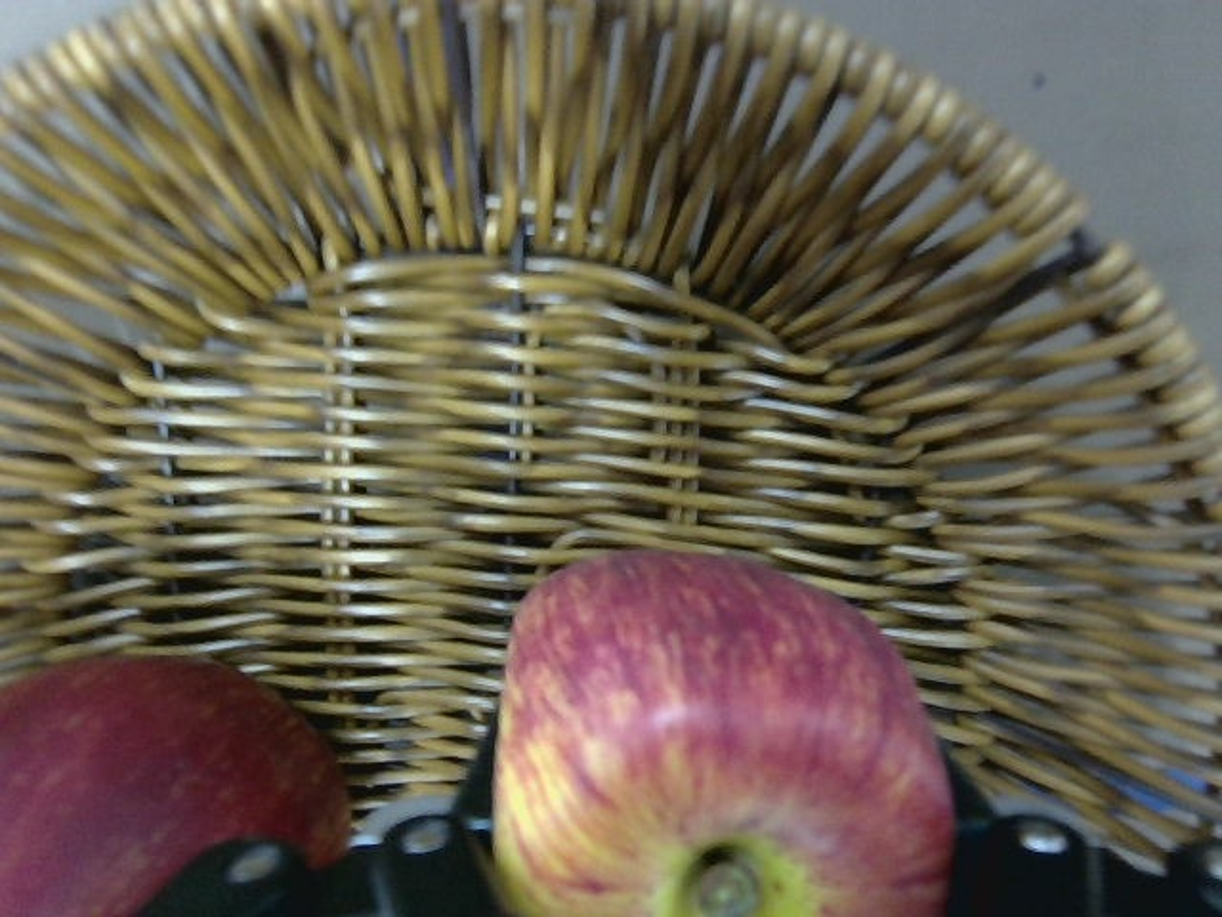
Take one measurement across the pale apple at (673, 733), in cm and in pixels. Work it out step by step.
Real size ≈ 5.5 cm
Edges: (499, 733), (934, 733)
Apparent size = 934 - 499 = 435 px
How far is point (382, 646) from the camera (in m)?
0.170
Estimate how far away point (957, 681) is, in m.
0.168
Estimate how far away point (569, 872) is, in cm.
10.4
